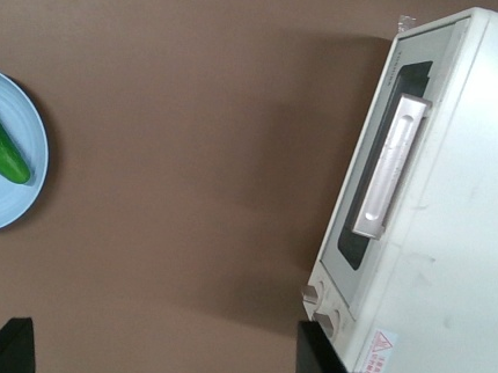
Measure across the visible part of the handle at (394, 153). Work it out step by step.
Actual span ≈ 13.2 cm
Edge pixels: (364, 235), (416, 97)
Span in the image = √((416 − 364)² + (235 − 97)²) = 147 px
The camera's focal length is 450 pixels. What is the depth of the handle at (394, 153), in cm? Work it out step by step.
Depth = focal length × actual span / span in the image = 450 × 13.2 / 147 = 40.4 cm
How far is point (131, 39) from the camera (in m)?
0.575
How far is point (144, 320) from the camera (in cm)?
63.8
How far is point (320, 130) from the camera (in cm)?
58.8
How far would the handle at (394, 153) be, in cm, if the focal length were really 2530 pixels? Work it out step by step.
Depth = focal length × actual span / span in the image = 2530 × 13.2 / 147 = 227.2 cm
